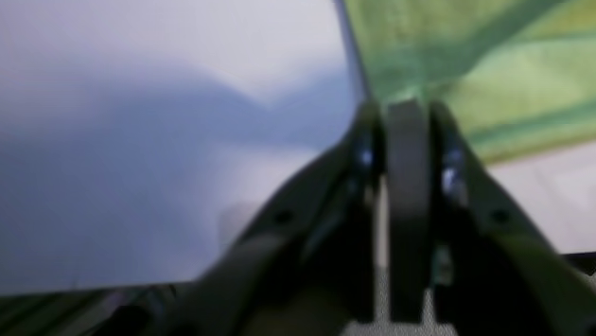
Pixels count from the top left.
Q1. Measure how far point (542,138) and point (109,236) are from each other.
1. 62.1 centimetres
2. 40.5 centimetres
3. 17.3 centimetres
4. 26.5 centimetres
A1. 3

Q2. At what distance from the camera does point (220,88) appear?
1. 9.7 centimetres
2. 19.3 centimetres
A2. 2

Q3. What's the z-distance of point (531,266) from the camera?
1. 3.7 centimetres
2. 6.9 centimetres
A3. 2

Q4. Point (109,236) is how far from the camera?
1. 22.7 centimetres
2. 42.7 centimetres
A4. 1

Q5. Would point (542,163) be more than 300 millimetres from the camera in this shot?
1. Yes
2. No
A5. 2

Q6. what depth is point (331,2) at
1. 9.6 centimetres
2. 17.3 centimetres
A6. 2

